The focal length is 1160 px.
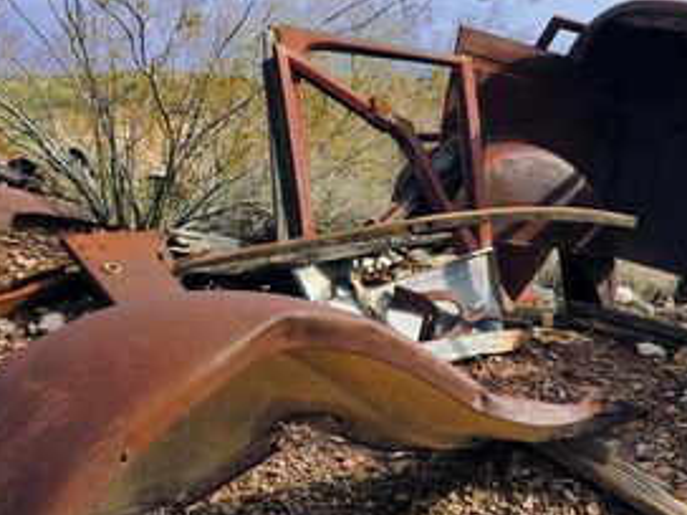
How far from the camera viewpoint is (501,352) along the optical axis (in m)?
4.63

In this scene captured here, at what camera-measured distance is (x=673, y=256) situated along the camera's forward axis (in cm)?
624

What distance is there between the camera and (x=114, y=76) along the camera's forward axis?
716cm

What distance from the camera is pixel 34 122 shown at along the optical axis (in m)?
7.62

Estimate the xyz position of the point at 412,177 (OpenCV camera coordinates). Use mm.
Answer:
(322, -367, 5338)

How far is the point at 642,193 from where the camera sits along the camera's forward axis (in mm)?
6393

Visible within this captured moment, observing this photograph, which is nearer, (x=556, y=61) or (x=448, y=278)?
(x=448, y=278)

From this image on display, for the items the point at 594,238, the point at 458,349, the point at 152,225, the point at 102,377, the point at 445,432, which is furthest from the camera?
the point at 152,225

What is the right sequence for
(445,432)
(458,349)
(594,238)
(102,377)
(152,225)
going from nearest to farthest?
(102,377) < (445,432) < (458,349) < (594,238) < (152,225)

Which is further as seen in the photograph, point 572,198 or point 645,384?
point 572,198

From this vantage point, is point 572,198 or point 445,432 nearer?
point 445,432

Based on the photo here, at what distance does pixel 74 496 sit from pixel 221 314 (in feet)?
1.49

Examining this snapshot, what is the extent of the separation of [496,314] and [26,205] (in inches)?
111

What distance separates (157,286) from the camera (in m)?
4.40

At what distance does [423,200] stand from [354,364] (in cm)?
285

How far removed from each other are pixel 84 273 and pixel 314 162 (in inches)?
141

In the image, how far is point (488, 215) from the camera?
4352 millimetres

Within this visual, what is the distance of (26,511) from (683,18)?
390 cm

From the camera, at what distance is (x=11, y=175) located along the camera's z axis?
695cm

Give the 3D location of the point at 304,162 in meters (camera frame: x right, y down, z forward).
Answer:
(-0.15, -0.38, 4.69)

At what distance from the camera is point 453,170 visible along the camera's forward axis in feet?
17.8

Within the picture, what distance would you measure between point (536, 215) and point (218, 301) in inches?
91.8

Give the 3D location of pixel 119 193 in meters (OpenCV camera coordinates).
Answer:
(-1.29, -0.38, 6.95)
